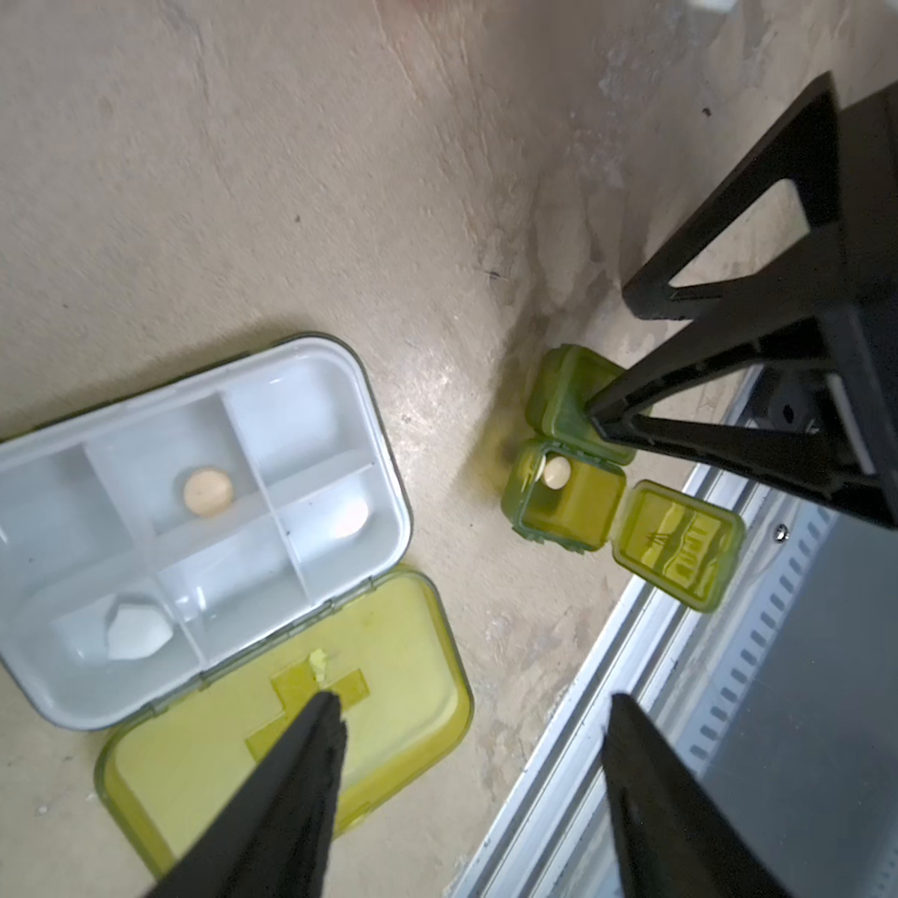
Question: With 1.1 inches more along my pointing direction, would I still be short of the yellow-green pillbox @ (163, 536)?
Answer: yes

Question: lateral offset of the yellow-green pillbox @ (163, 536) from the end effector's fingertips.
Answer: 3.1 inches left

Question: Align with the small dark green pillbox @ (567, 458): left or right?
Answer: right

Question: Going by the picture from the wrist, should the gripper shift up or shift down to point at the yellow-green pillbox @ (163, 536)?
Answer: up

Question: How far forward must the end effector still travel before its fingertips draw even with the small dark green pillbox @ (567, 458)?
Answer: 3.2 inches

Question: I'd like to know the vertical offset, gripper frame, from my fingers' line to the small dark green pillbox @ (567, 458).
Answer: 0.3 inches up

